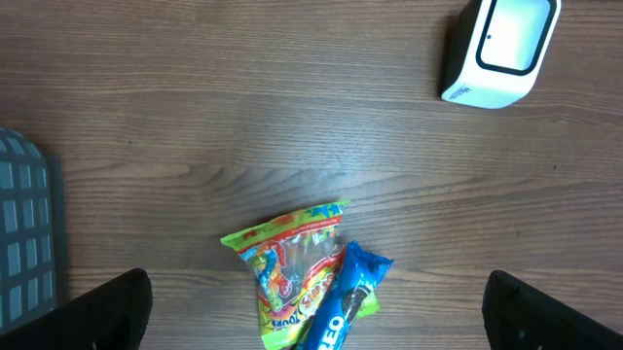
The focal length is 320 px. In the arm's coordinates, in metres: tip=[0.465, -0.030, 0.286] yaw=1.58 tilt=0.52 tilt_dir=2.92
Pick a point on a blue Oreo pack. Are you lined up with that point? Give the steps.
Blue Oreo pack: pixel (366, 266)
Where the gripper would land: (282, 218)
Error right in the picture: about 0.091 m
Error up in the picture: about -0.053 m
Picture right, in the arm's axes = (cos(yaw), sin(yaw)) = (cos(1.58), sin(1.58)) = (-0.009, 1.000)
Picture up, in the arm's axes = (-sin(yaw), cos(yaw)) = (-1.000, -0.009)
Move = error right * picture right + error up * picture up = 0.091 * (-0.009, 1.000) + (-0.053) * (-1.000, -0.009) = (0.052, 0.091) m
Goal = tip + move = (0.465, -0.030) + (0.052, 0.091) = (0.517, 0.061) m
Length of the move = sqrt(0.052^2 + 0.091^2) = 0.105 m
Lined up (within 0.02 m)? 0.105 >= 0.02, so no
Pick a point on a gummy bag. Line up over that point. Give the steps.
Gummy bag: pixel (288, 248)
Where the gripper would land: (282, 218)
Error right in the picture: about 0.007 m
Error up in the picture: about -0.030 m
Picture right, in the arm's axes = (cos(yaw), sin(yaw)) = (cos(1.58), sin(1.58)) = (-0.009, 1.000)
Picture up, in the arm's axes = (-sin(yaw), cos(yaw)) = (-1.000, -0.009)
Move = error right * picture right + error up * picture up = 0.007 * (-0.009, 1.000) + (-0.030) * (-1.000, -0.009) = (0.030, 0.007) m
Goal = tip + move = (0.465, -0.030) + (0.030, 0.007) = (0.495, -0.023) m
Length of the move = sqrt(0.030^2 + 0.007^2) = 0.031 m
Lined up already (within 0.02 m)? 0.031 >= 0.02, so no
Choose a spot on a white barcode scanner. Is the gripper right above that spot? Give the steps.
White barcode scanner: pixel (504, 27)
Where the gripper would land: (282, 218)
Error right in the picture: about 0.236 m
Error up in the picture: about 0.207 m
Picture right, in the arm's axes = (cos(yaw), sin(yaw)) = (cos(1.58), sin(1.58)) = (-0.009, 1.000)
Picture up, in the arm's axes = (-sin(yaw), cos(yaw)) = (-1.000, -0.009)
Move = error right * picture right + error up * picture up = 0.236 * (-0.009, 1.000) + 0.207 * (-1.000, -0.009) = (-0.209, 0.234) m
Goal = tip + move = (0.465, -0.030) + (-0.209, 0.234) = (0.256, 0.204) m
Length of the move = sqrt((-0.209)^2 + 0.234^2) = 0.314 m
Lined up (within 0.02 m)? 0.314 >= 0.02, so no
